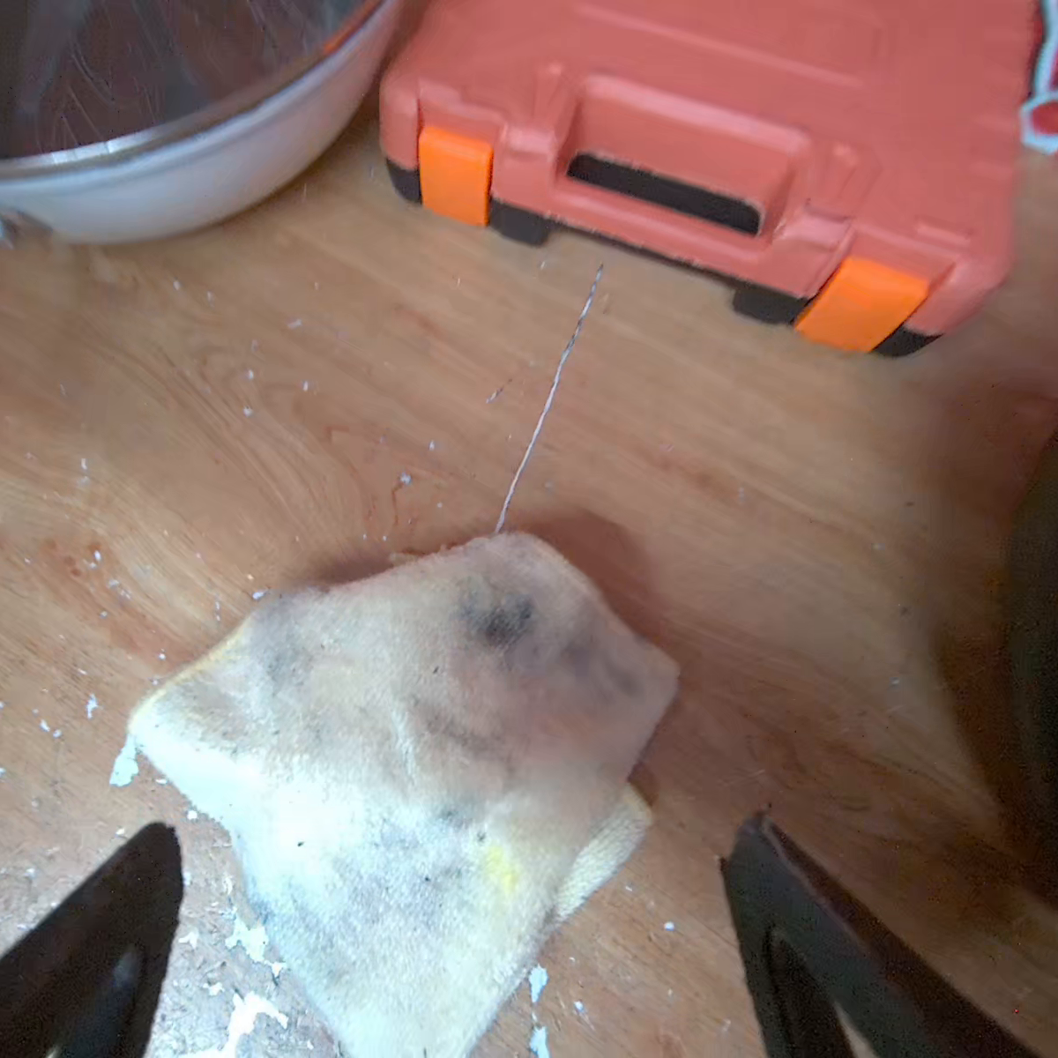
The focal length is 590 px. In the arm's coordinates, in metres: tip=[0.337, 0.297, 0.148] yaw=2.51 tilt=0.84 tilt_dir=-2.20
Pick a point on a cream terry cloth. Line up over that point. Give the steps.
Cream terry cloth: pixel (408, 733)
Spot straight below the gripper: (462, 808)
Offset right in the image ≈ -0.017 m
Offset up in the image ≈ 0.021 m
Image right, in the arm's axes = (cos(yaw), sin(yaw)) = (cos(2.51), sin(2.51)) = (-0.807, 0.590)
Image up, in the arm's axes = (-sin(yaw), cos(yaw)) = (-0.590, -0.807)
Move = offset right * image right + offset up * image up = -0.017 * (-0.807, 0.590) + 0.021 * (-0.590, -0.807) = (0.001, -0.027) m
Target = tip + move = (0.337, 0.297) + (0.001, -0.027) = (0.338, 0.270) m
Distance to move = sqrt(0.001^2 + (-0.027)^2) = 0.027 m
Lined up already (within 0.02 m)? 0.027 >= 0.02, so no
